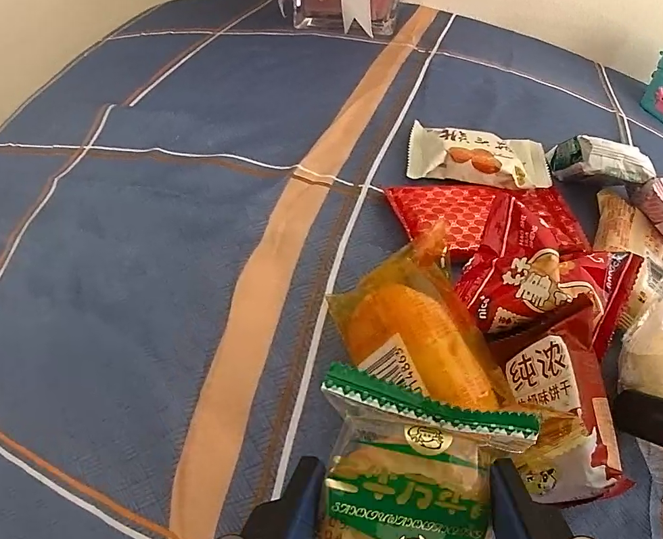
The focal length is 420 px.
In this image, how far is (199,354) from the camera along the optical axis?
0.605 feet

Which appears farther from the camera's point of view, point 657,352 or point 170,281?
point 170,281

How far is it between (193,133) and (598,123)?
13.63 inches

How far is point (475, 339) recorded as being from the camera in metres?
0.152

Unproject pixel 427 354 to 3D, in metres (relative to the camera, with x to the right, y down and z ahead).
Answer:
(0.032, 0.028, 0.135)

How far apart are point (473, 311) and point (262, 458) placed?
111 mm

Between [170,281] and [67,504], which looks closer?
[67,504]

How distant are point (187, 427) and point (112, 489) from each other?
0.047 meters

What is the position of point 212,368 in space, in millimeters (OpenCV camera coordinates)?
(-55, 43, 180)

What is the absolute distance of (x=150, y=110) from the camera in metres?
0.316

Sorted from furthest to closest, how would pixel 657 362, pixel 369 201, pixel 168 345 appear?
1. pixel 369 201
2. pixel 168 345
3. pixel 657 362

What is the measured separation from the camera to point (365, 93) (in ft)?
1.033

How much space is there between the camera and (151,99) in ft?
1.077

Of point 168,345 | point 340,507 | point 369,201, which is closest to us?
point 340,507

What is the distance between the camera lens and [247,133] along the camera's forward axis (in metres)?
0.283

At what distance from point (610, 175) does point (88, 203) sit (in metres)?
0.342

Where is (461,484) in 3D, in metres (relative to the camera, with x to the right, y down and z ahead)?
(0.032, 0.054, 0.091)

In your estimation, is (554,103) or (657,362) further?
(554,103)

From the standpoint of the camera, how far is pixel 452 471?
0.306ft

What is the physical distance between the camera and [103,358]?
0.184 m

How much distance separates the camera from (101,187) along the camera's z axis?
0.852 ft

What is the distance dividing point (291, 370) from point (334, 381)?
0.067 m

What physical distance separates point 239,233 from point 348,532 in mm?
170
